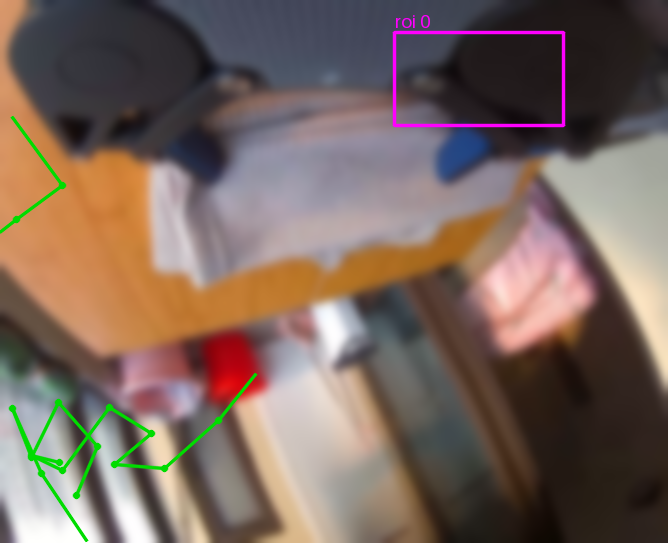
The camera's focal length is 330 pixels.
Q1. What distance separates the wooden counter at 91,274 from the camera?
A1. approx. 0.19 m

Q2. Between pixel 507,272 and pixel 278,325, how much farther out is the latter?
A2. approx. 0.27 m

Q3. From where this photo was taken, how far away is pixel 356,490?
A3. approx. 1.61 m

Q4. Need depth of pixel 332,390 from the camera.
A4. approx. 1.72 m

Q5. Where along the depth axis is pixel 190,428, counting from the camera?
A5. approx. 1.61 m

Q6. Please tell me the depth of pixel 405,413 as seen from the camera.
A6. approx. 1.85 m

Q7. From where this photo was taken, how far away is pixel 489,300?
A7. approx. 1.67 m

